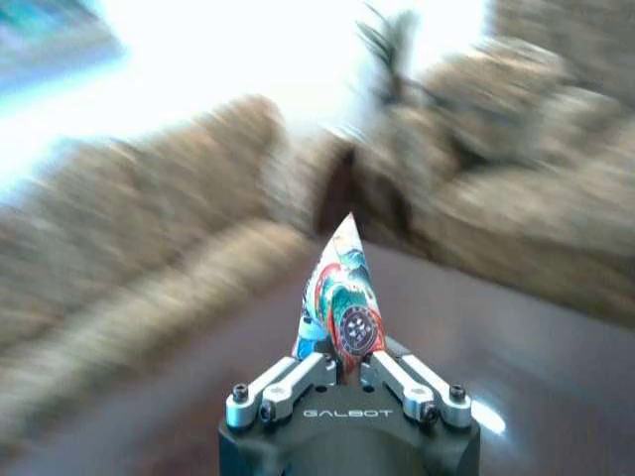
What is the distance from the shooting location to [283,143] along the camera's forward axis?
169.2cm

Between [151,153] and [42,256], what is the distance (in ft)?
1.892

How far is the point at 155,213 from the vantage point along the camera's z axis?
62.65 inches

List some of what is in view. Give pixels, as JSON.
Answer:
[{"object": "colourful snack packet", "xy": [341, 302]}]

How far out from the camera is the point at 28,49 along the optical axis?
1.576m

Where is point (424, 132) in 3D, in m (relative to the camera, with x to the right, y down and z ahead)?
(0.367, -0.295, 1.130)

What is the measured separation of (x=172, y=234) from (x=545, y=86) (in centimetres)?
159.2

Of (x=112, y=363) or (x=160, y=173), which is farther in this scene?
(x=160, y=173)

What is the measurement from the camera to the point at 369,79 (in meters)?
2.421

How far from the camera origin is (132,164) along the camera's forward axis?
1581 millimetres

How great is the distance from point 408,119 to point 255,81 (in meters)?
1.210

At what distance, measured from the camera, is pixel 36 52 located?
1590 mm

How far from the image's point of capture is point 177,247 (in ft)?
5.261

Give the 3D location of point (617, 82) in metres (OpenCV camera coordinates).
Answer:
(0.955, -0.388, 1.025)

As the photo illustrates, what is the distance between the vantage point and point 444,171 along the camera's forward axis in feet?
3.634

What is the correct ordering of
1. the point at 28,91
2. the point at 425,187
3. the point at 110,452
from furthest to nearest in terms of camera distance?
the point at 28,91
the point at 425,187
the point at 110,452

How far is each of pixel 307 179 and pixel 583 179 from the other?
86.8cm

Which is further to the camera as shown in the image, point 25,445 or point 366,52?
point 366,52
